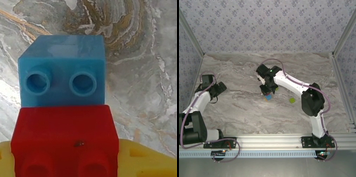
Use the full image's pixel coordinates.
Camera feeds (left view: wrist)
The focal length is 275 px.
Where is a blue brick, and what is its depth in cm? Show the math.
Pixel: (63, 71)
Edges: (18, 72), (105, 69)
Span in pixels = sqrt((105 - 18)**2 + (72 - 69)**2) = 87 px
Physical span ~ 3.0 cm
Distance from the camera = focal length * physical span / span in pixels = 275 * 3.0 / 87 = 9.5 cm
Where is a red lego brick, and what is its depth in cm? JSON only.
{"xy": [63, 154], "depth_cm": 8.1}
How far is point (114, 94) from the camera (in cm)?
18.1
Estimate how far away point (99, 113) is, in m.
0.092
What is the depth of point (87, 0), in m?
0.167
